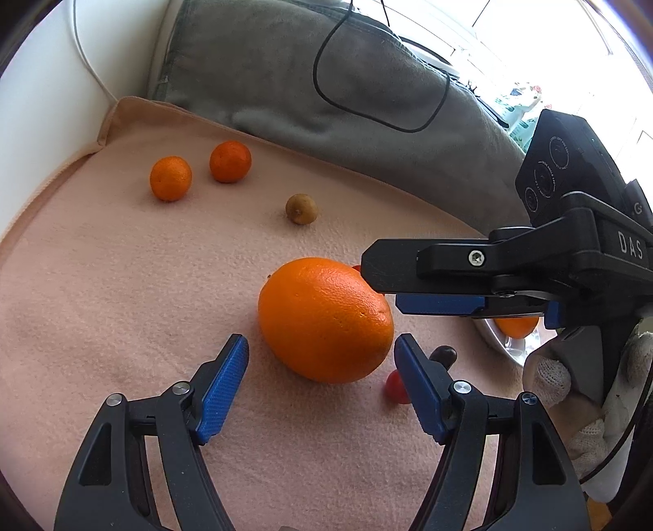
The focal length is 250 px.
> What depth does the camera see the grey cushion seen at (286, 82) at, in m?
Approximately 0.223 m.
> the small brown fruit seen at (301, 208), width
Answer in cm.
I'd estimate 2.6 cm.
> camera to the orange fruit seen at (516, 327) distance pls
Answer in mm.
Approximately 223 mm.
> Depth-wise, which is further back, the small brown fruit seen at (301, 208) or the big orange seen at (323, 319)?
I'd go with the small brown fruit.
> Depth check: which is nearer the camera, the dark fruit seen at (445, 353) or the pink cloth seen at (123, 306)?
The pink cloth, it seems.
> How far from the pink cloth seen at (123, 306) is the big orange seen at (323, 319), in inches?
That's roughly 4.5 in.
